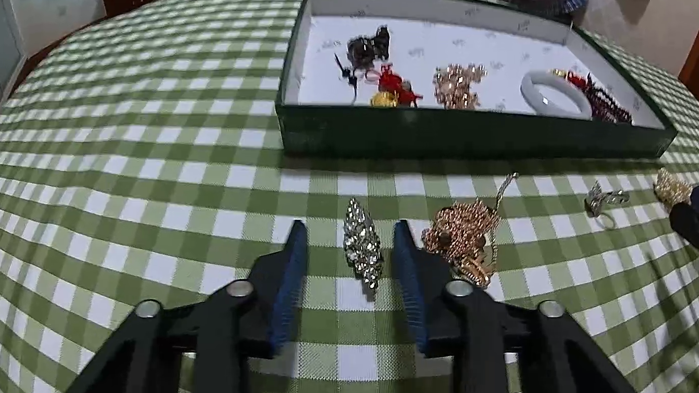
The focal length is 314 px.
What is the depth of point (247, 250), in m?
0.13
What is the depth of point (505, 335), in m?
0.06
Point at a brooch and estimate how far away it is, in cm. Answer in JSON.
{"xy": [363, 242], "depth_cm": 12.6}
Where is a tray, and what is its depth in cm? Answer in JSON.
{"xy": [473, 137], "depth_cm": 15.9}
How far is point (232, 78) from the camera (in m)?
0.22
